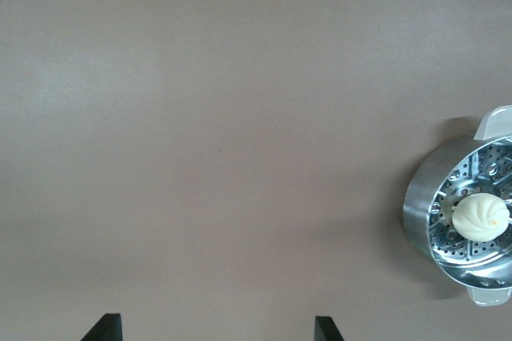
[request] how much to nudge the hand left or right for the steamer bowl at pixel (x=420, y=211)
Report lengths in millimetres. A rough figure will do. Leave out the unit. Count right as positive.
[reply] +283
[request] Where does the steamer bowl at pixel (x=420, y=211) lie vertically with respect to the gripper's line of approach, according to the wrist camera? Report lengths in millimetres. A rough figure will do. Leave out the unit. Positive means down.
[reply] -10
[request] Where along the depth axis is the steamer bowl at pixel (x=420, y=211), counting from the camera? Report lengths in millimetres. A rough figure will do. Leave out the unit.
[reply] 496
